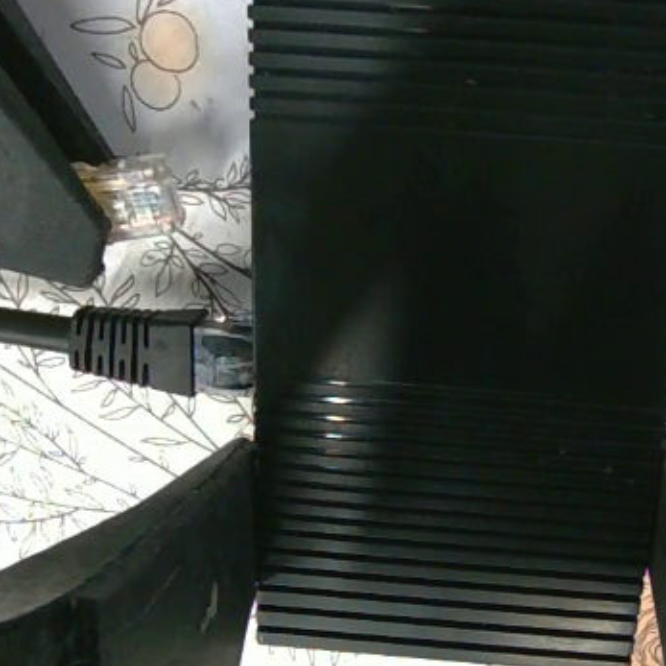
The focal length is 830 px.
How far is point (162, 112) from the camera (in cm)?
14.2
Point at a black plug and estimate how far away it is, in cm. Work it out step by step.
Location: (141, 348)
Edge pixels: (161, 390), (163, 311)
Apparent span = √((163 - 161)² + (390 - 311)²) = 79 px
True span ≈ 1.3 cm
Distance from the camera = focal length · true span / apparent span = 830 · 1.3 / 79 = 13.7 cm
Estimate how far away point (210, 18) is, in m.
0.14
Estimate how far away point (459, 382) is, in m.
0.13
